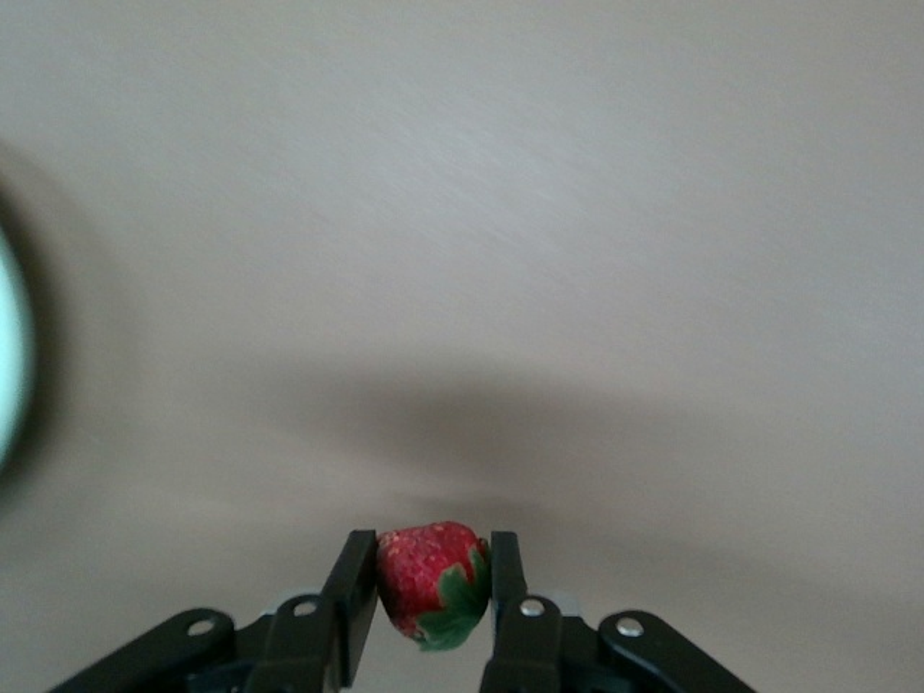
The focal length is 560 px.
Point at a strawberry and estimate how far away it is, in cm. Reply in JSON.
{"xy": [429, 586], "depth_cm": 14.1}
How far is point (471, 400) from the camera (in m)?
0.230
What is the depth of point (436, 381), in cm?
22.9
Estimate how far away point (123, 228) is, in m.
0.225
